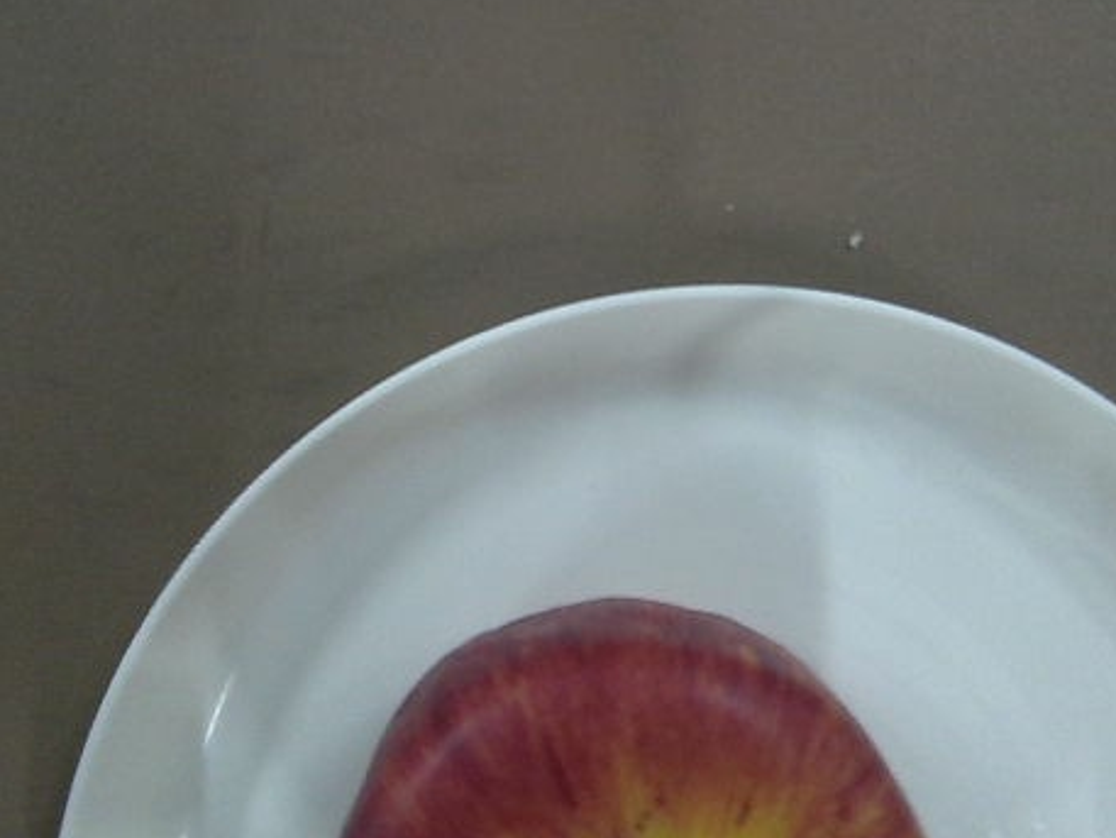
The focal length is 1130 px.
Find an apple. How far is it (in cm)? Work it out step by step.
Pixel: (621, 773)
Opposite edges: (377, 759), (877, 759)
Size in the image = 877 - 377 = 500 px
True size ~ 5.7 cm
Depth = focal length * true size / size in the image = 1130 * 5.7 / 500 = 12.9 cm
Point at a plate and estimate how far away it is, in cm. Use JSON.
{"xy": [738, 455], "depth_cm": 16.7}
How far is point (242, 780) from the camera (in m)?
0.163
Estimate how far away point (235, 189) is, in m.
0.176
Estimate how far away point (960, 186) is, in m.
0.177
